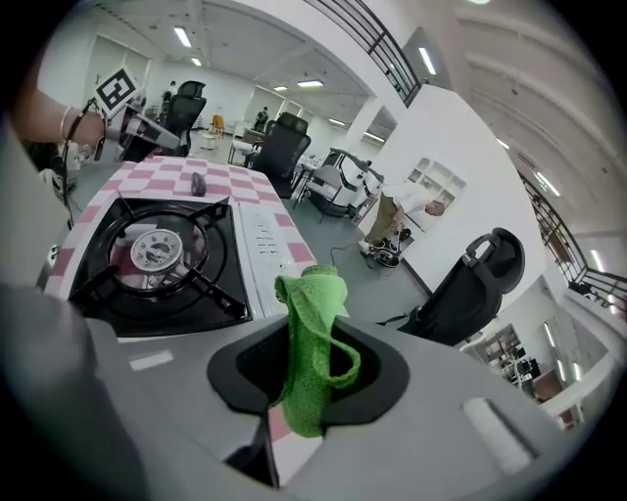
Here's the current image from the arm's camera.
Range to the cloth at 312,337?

About 0.07 m from the camera.

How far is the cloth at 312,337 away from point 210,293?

Around 0.13 m, point to point.

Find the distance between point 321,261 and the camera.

The camera is 1.67 m from point 321,261.

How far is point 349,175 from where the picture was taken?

About 2.21 m from the camera.

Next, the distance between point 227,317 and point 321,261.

It comes to 1.56 m.

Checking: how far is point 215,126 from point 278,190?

Around 5.37 m, point to point.

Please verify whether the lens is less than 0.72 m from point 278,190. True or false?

False

